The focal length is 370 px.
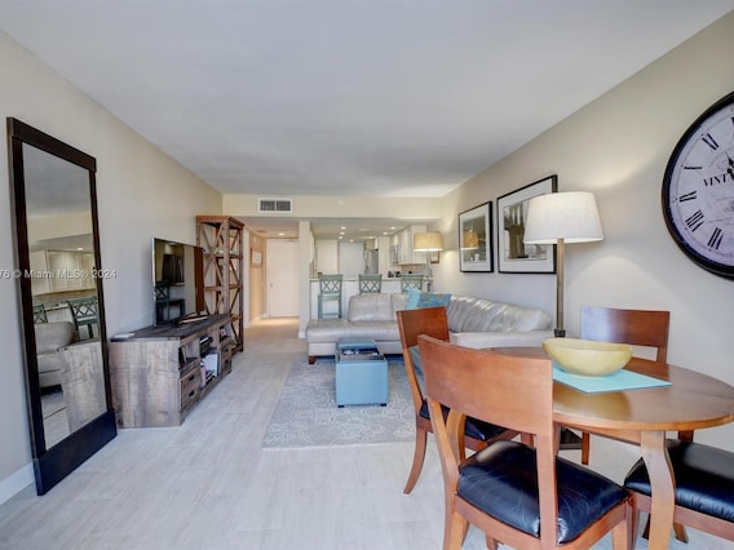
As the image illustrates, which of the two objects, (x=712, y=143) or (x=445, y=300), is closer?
(x=712, y=143)

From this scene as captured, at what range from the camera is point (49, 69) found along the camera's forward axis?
2.20 m

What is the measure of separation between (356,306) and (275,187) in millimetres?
2061

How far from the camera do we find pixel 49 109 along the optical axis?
2.22 m

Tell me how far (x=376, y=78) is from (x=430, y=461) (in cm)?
239

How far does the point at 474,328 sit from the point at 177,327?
2.84m

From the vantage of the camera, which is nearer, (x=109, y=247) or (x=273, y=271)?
(x=109, y=247)

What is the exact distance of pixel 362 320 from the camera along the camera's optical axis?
5.16 metres

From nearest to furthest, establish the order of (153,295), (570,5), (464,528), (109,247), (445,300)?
(464,528)
(570,5)
(109,247)
(153,295)
(445,300)

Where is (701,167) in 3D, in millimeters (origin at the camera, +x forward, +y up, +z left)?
(1900, 549, -1701)

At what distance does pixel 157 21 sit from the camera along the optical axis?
178cm

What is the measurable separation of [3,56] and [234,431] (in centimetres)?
255

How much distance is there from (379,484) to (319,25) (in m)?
2.40

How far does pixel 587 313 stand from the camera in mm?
2020

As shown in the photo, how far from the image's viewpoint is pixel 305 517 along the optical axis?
1762 mm

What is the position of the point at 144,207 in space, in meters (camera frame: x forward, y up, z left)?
(3.29, 0.60, 1.99)

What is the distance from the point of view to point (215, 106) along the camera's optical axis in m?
2.69

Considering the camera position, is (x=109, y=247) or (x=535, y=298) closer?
(x=109, y=247)

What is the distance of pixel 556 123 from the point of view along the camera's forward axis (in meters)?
3.06

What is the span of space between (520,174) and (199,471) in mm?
3624

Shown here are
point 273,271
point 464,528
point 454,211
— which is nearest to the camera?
point 464,528

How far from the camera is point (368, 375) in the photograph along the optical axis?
3.14 m

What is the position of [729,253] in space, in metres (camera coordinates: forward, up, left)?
(1.77, 0.10, -1.72)
